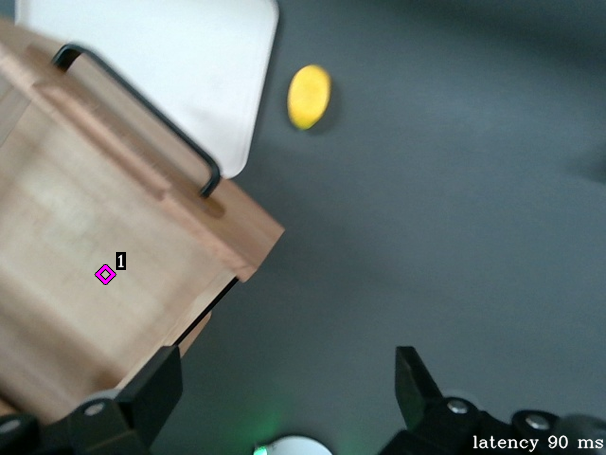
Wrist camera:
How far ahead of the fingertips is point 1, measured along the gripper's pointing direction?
approximately 21.8 cm
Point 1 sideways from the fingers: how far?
left 20.0 cm
